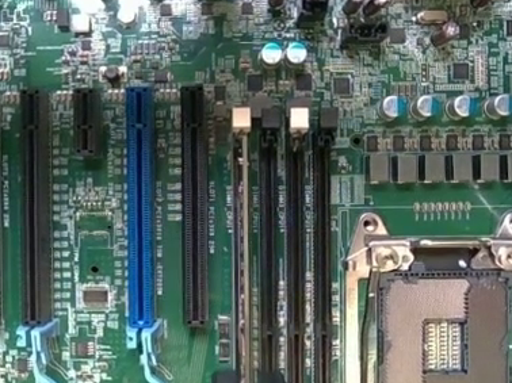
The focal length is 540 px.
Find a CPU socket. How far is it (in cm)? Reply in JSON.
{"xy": [446, 339], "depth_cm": 20.4}
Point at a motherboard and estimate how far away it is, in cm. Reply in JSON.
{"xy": [100, 263], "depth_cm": 21.0}
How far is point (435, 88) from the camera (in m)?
0.206
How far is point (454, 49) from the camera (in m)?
0.206
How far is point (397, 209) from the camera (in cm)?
20.6
